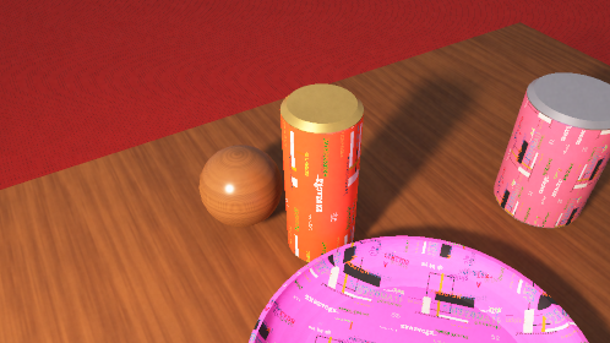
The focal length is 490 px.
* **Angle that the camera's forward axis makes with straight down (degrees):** 49
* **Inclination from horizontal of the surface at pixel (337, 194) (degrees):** 90
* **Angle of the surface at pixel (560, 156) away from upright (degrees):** 0
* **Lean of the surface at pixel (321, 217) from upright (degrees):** 0
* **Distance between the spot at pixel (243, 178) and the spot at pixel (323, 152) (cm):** 9
